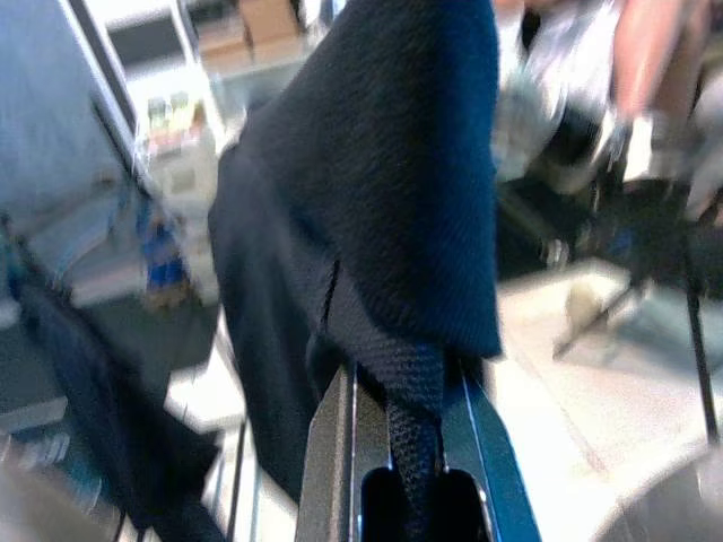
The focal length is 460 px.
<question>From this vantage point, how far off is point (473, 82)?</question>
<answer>2.6 inches.</answer>
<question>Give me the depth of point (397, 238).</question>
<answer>2.6 inches.</answer>
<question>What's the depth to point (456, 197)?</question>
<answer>2.6 inches.</answer>
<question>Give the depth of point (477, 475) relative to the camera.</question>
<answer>2.4 inches.</answer>
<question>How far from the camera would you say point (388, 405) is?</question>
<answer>2.7 inches.</answer>
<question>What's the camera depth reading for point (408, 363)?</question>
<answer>2.7 inches.</answer>
